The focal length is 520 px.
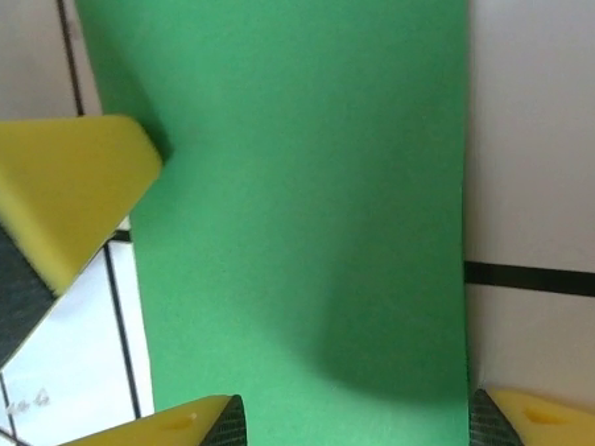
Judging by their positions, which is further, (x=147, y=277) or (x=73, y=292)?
(x=73, y=292)

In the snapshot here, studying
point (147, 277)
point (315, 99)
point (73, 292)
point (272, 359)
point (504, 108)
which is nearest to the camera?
point (504, 108)

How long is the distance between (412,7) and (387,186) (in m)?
0.03

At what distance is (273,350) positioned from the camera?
12.2cm

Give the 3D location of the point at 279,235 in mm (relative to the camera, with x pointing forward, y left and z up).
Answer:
(113, 4, -3)

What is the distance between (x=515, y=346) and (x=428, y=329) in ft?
0.05

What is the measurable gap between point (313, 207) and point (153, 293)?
6.4 centimetres

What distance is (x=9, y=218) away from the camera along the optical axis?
98 mm

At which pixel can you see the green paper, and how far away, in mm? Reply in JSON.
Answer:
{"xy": [308, 169], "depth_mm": 105}

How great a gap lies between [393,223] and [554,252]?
2.9 centimetres

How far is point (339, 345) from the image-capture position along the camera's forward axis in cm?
10.9

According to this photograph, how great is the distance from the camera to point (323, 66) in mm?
97

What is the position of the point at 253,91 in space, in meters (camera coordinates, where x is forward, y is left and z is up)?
(0.109, 0.009, 0.027)

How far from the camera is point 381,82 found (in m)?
0.09

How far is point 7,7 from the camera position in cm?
16.2

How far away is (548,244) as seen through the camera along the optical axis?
0.08 metres

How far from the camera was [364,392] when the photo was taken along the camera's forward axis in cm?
10.8

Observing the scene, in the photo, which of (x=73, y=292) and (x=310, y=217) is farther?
(x=73, y=292)
